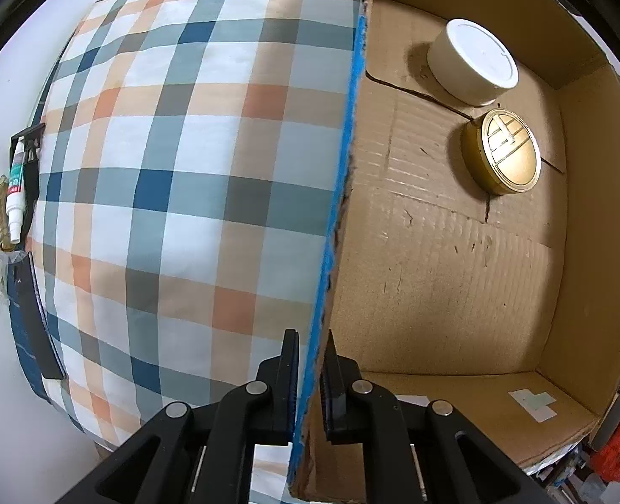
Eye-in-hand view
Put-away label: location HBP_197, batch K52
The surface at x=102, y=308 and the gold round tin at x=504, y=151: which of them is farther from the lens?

the surface at x=102, y=308

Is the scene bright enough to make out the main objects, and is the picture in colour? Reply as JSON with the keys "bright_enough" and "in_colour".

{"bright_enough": true, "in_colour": true}

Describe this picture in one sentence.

A black two-fingered gripper is over the edge of an open cardboard box holding two round objects, one white and one gold, beside a checked cloth.

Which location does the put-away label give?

The label gives the location HBP_197.

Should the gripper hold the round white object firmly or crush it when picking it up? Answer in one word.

Firmly

